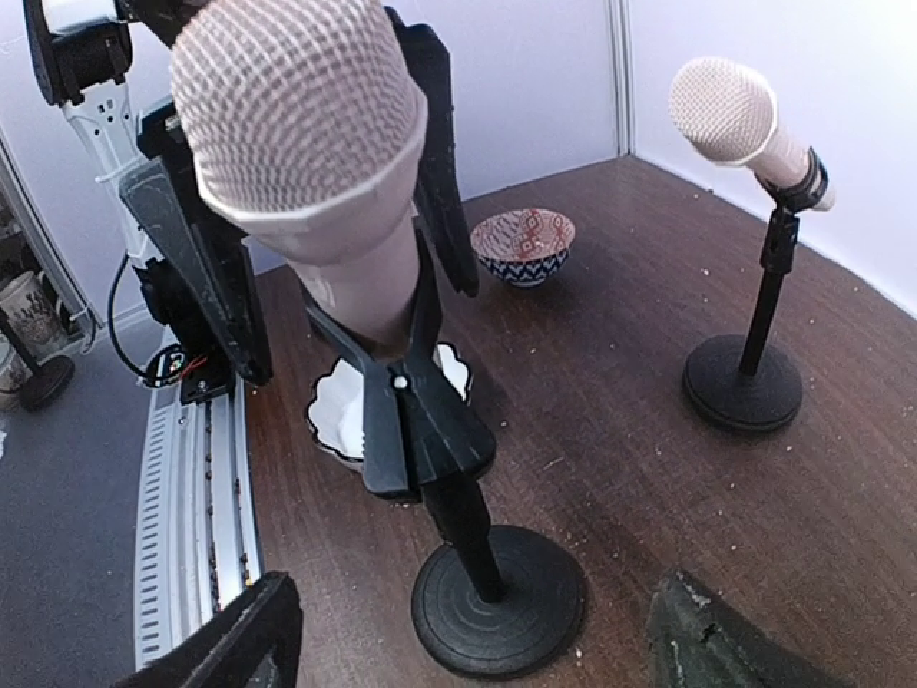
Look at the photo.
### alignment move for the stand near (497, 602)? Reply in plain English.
It needs 0.018 metres to the right and 0.172 metres down.

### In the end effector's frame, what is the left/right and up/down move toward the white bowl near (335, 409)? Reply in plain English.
The alignment correction needed for the white bowl near (335, 409) in the gripper frame is 0.118 metres to the left and 0.137 metres down.

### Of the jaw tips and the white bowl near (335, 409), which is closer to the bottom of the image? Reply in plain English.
The jaw tips are nearer the bottom of the image than the white bowl near (335, 409).

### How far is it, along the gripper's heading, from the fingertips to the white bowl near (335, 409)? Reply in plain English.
It's 0.297 metres.

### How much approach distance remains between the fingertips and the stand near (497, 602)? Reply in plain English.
Around 0.123 metres to go.

